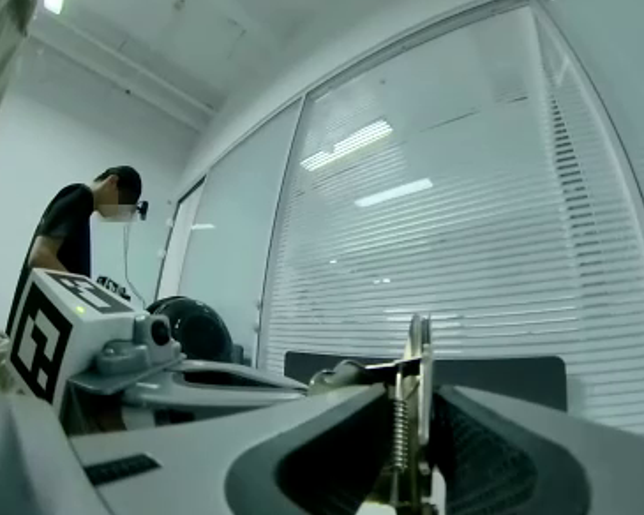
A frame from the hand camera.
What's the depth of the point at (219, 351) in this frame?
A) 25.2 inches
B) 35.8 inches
B

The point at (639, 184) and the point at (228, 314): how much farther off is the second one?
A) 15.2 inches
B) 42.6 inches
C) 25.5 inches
B

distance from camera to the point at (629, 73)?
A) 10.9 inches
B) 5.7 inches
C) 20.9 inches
A

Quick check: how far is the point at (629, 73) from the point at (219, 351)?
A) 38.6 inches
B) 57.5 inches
B

